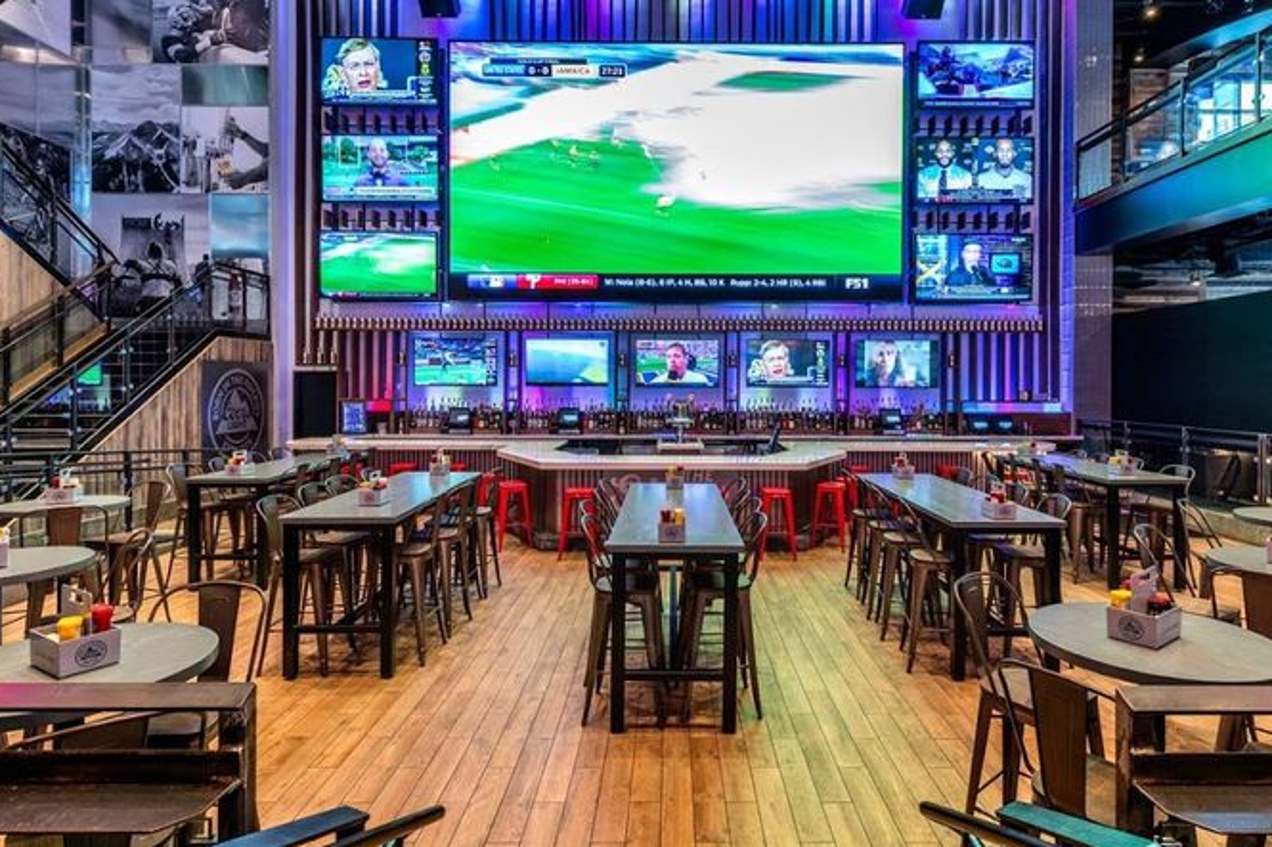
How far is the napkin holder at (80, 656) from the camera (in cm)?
236.9
